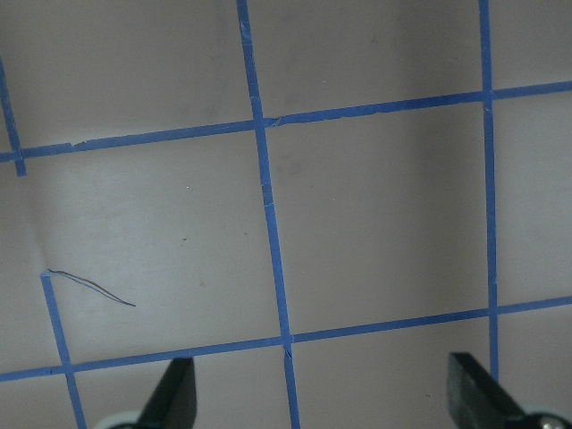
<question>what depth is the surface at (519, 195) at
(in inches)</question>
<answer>Looking through the camera, the surface at (519, 195) is about 17.8 inches away.</answer>
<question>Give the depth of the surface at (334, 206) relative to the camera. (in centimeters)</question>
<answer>The z-distance from the camera to the surface at (334, 206) is 44.6 centimeters.</answer>
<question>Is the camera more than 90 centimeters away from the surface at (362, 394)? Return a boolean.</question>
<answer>False</answer>
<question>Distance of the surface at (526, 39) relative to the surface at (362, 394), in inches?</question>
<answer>The distance separating the surface at (362, 394) and the surface at (526, 39) is roughly 16.8 inches.</answer>
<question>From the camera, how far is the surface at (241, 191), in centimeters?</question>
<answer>The surface at (241, 191) is at a depth of 43.8 centimeters.</answer>
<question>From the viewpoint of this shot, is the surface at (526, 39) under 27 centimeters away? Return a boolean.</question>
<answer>False</answer>
